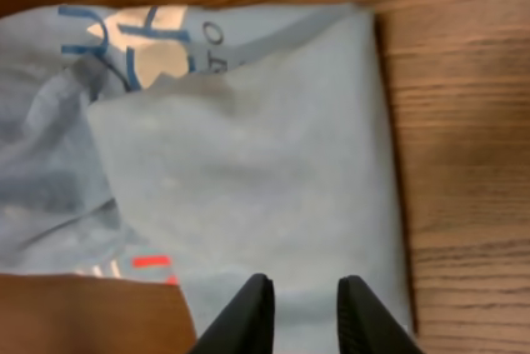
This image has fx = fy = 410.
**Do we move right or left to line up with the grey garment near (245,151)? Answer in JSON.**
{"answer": "left"}

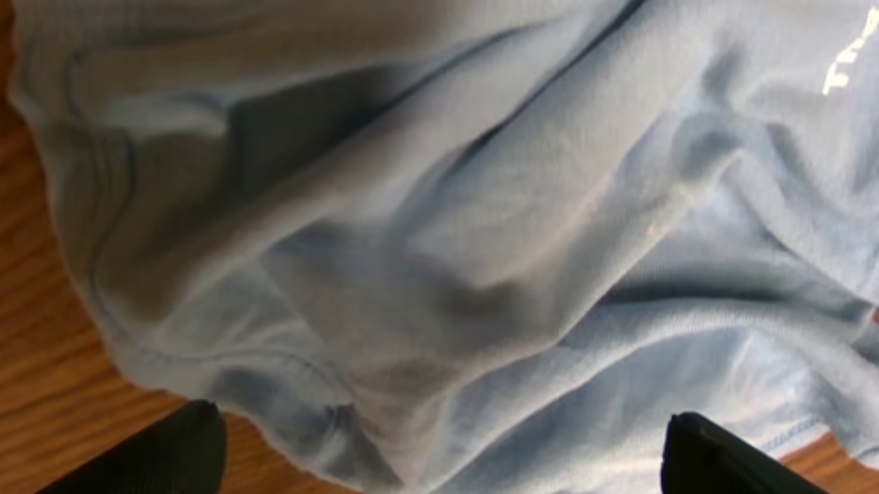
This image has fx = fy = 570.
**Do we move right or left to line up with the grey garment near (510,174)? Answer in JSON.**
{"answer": "right"}

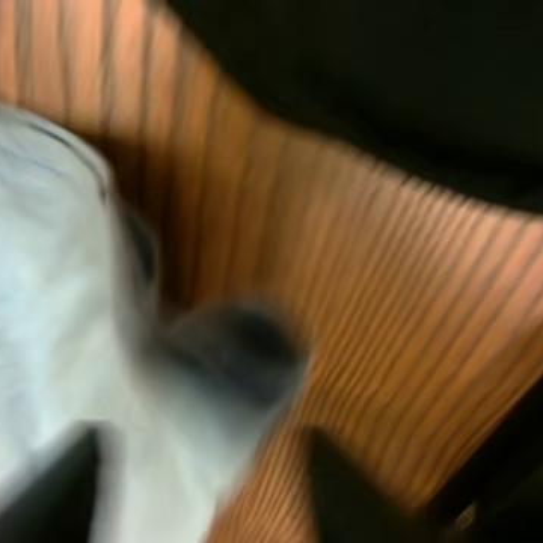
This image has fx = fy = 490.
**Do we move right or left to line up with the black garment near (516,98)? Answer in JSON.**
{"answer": "right"}

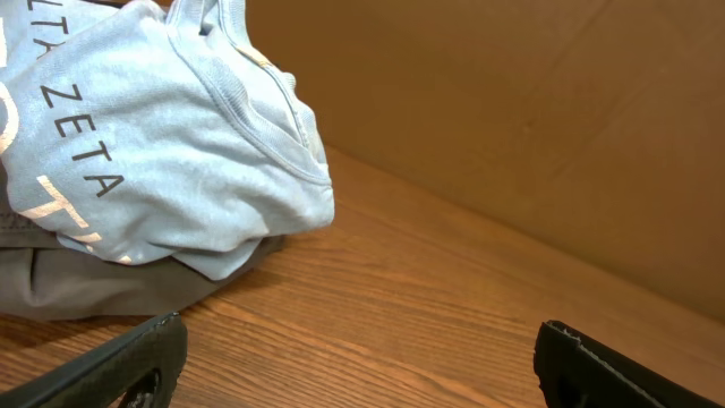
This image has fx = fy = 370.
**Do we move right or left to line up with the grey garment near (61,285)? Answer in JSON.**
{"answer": "left"}

